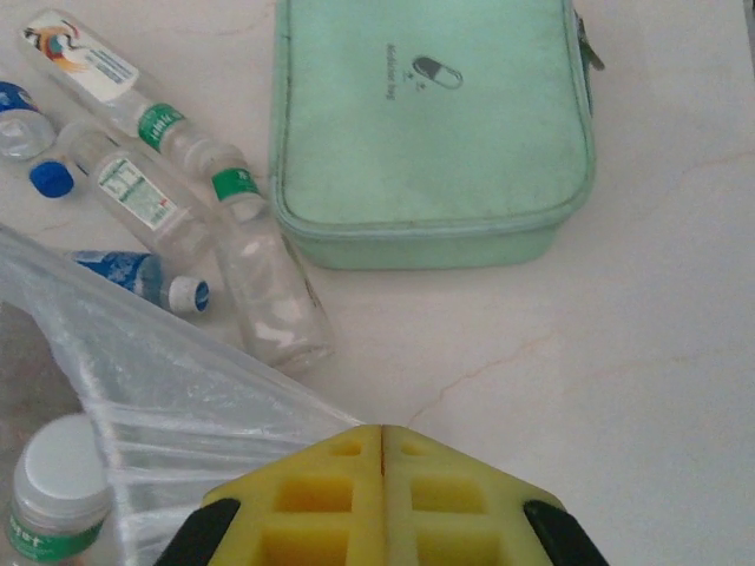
| TCP line-up move for the mint-green pouch seen at (431, 118) (centimetres) | right 3.6; up 2.8 |
| the mint-green pouch seen at (431, 118) depth from viewpoint (centimetres) | 33.3 |
